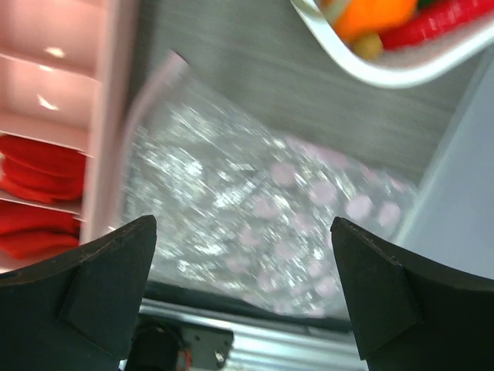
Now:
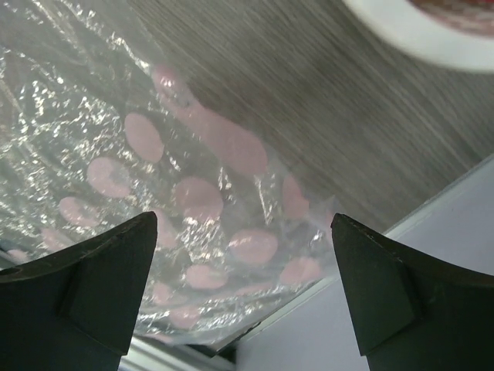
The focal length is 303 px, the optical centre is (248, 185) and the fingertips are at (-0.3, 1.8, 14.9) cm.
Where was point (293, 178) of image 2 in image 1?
[364, 165]
